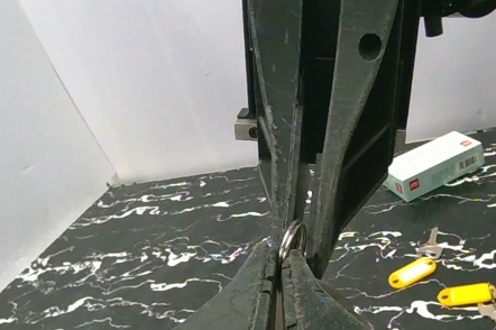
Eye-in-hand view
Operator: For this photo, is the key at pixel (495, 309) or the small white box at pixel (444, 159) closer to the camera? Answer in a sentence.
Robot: Looking at the key at pixel (495, 309) and the small white box at pixel (444, 159), what sits nearer the lens is the key.
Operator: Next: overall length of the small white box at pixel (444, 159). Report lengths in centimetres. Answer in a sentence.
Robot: The true length of the small white box at pixel (444, 159), not its pixel size, is 12cm.
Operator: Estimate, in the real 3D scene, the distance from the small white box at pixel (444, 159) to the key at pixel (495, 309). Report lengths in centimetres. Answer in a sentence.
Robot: As the crow flies, the small white box at pixel (444, 159) to the key at pixel (495, 309) is 22cm.
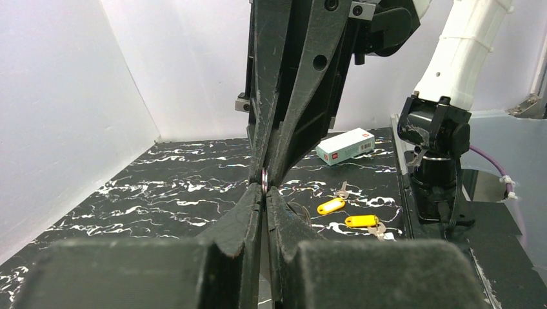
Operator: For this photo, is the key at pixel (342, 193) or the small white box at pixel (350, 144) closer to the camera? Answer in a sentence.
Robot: Looking at the key at pixel (342, 193) and the small white box at pixel (350, 144), what sits nearer the lens is the key.
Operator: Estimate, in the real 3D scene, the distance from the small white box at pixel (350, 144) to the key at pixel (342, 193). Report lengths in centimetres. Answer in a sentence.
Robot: As the crow flies, the small white box at pixel (350, 144) to the key at pixel (342, 193) is 13cm.
